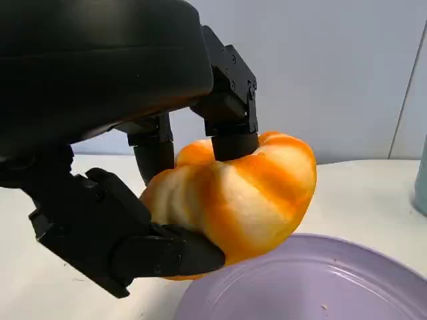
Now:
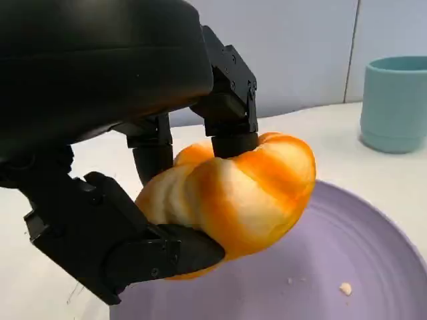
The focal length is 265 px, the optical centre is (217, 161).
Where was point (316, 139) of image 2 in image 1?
[362, 198]
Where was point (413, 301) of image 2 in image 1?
out of view
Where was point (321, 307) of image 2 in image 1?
out of view
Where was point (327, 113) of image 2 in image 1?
[370, 170]
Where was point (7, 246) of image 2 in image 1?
[42, 279]
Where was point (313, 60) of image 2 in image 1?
[361, 115]
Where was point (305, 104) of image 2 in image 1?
[347, 157]
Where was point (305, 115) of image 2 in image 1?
[347, 169]
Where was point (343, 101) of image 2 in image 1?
[388, 157]
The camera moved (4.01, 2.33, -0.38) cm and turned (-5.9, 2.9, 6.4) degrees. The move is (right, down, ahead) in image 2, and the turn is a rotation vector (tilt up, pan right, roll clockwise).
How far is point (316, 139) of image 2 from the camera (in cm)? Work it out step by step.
Match in image 1: (362, 198)
Lens distortion: small
With the camera's turn undone = (362, 198) rotated by (5.9, -2.9, -6.4) degrees = (346, 155)
Shift in x = 346 − 316 = 30 px
Pixels from centre = 346 − 217 = 129 px
Depth = (focal length × move right − pixels from centre × move ahead) ÷ shift = (265 × 4.01 − 129 × (-0.38)) ÷ 30 = (1062.65 − (-49.02)) ÷ 30 = 1111.67 ÷ 30 = 37.1 cm
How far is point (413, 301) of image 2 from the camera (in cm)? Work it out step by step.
Match in image 1: out of view, so can't triangulate
Depth by eye ≈ 14.9 cm
